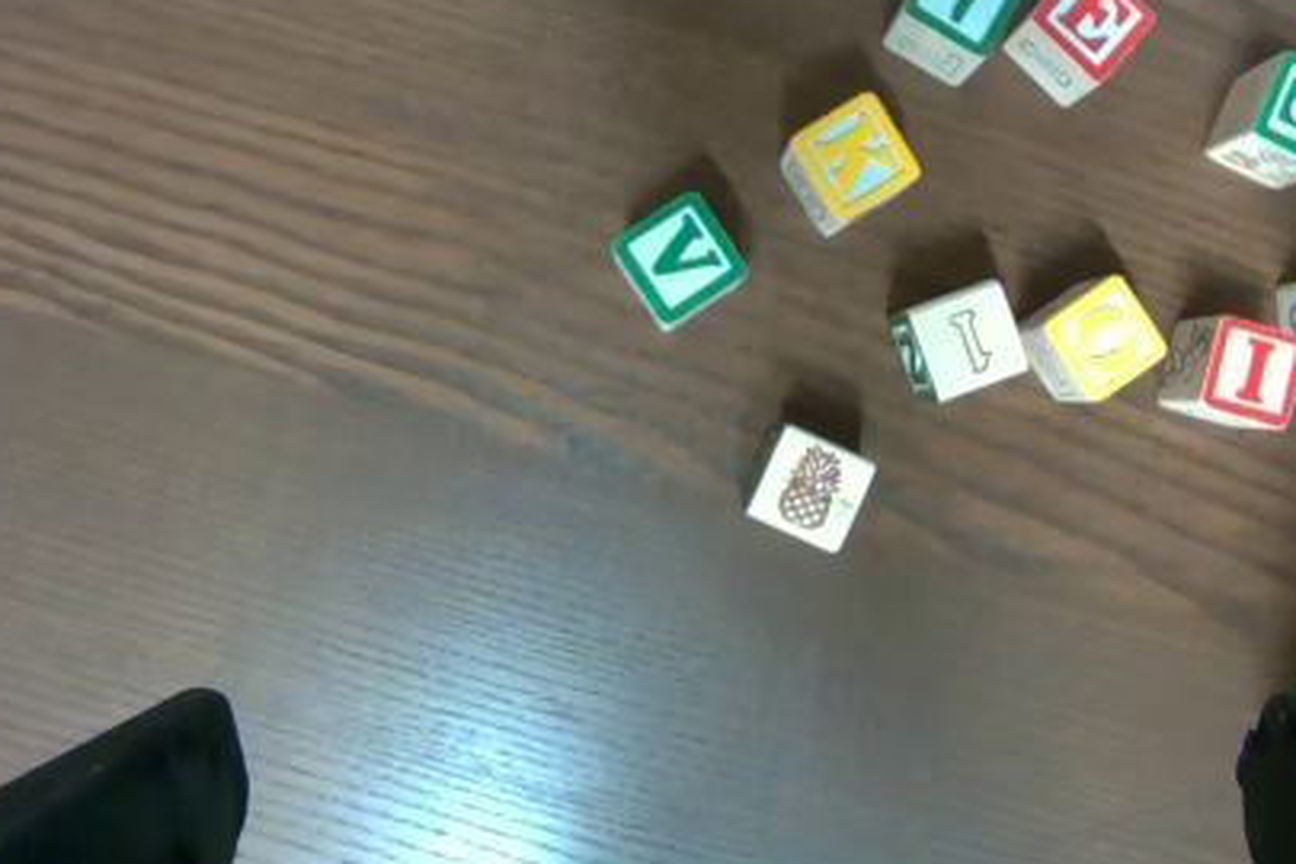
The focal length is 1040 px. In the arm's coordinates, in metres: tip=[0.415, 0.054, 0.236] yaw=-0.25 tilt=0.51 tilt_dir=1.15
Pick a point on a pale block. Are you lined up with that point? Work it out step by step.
Pale block: pixel (814, 478)
Where the gripper would land: (657, 519)
Error right in the image ≈ 0.046 m
Error up in the image ≈ 0.016 m
Image right, in the arm's axes = (cos(yaw), sin(yaw)) = (cos(-0.25), sin(-0.25)) = (0.969, -0.247)
Image up, in the arm's axes = (-sin(yaw), cos(yaw)) = (0.247, 0.969)
Move = error right × image right + error up × image up = 0.046 × (0.969, -0.247) + 0.016 × (0.247, 0.969) = (0.049, 0.004) m
New position = tip + move = (0.415, 0.054) + (0.049, 0.004) = (0.464, 0.058) m
Length of the move = √(0.049² + 0.004²) = 0.049 m
Lined up (within 0.02 m)? 0.049 ≥ 0.02, so no
